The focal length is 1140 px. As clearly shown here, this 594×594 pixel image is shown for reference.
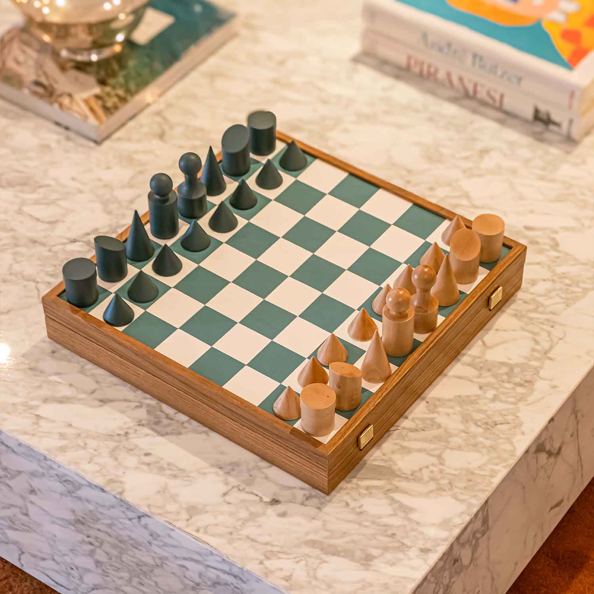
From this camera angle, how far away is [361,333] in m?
1.46

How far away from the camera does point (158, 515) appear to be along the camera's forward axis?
1.39 meters

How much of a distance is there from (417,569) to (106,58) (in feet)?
3.66

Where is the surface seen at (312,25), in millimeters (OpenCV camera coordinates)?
(29, -516, 2172)

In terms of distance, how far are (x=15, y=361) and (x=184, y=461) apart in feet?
0.97

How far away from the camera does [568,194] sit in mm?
1837

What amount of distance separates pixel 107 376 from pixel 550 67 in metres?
0.88

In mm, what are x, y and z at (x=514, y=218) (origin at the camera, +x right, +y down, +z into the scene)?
(340, -123, 1784)

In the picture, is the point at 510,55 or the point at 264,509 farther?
the point at 510,55

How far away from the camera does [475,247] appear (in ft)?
4.98

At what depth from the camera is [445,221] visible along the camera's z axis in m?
1.63

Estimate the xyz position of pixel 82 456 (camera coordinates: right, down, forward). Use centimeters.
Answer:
(-27, 20, 145)

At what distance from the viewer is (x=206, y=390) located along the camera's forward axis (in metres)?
1.41

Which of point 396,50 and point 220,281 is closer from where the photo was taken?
point 220,281

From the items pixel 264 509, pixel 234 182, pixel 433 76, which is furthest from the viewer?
pixel 433 76

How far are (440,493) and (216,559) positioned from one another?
29 centimetres

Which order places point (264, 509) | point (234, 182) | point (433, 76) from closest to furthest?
point (264, 509), point (234, 182), point (433, 76)

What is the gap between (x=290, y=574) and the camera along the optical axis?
1333 mm

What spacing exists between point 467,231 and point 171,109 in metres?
0.68

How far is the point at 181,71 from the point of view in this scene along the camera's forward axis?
2.04 meters

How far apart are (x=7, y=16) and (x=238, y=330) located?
3.30 ft

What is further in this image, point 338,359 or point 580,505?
point 580,505

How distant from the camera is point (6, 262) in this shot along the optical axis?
171cm
